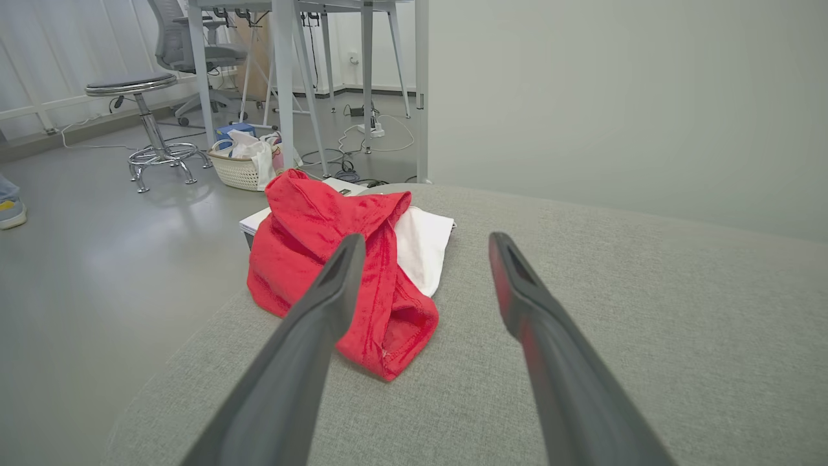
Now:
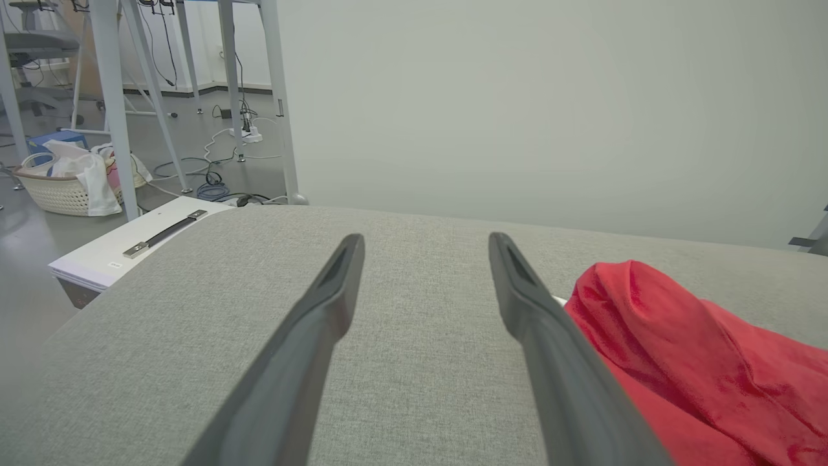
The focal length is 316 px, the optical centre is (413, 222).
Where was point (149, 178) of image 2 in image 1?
[300, 164]
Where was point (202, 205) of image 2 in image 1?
[346, 185]
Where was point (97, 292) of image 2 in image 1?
hidden
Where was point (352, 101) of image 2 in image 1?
[487, 94]
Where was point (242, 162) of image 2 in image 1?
[368, 153]
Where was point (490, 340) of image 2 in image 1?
[635, 309]
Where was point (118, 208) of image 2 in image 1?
hidden
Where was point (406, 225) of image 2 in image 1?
[541, 207]
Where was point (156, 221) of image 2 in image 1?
hidden
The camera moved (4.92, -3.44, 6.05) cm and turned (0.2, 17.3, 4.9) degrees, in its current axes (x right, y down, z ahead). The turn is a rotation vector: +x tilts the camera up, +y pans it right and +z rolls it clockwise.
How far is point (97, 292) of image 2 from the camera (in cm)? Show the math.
Same point in image 1: hidden, so can't triangulate
Estimated depth: about 58.4 cm
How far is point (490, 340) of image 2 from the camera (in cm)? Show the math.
Same point in image 1: (635, 309)
Lens distortion: small
With the camera's turn undone = (635, 309) rotated by (-0.2, -17.3, -4.9) degrees = (520, 285)
Disparity in y = 285 - 340 = -55 px
Pixels from centre = 285 - 222 = 63 px
Depth = (focal length * move down - pixels from centre * move ahead) / disparity = (316 * (-3.44) - 63 * 6.05) / (-55) = (-1087.04 - 381.15) / (-55) = -1468.19 / (-55) = 26.7 cm
